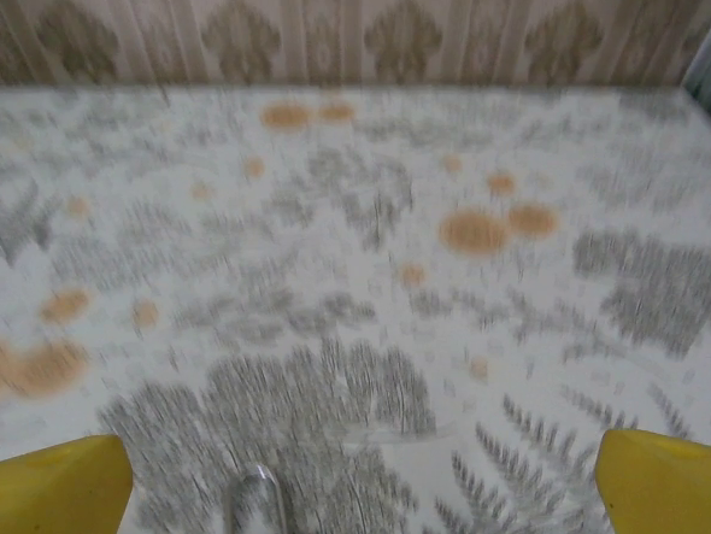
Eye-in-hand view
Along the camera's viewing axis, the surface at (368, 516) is 186 millimetres out.
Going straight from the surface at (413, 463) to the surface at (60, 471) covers 154 millimetres.
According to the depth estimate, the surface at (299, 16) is 398 millimetres from the camera.
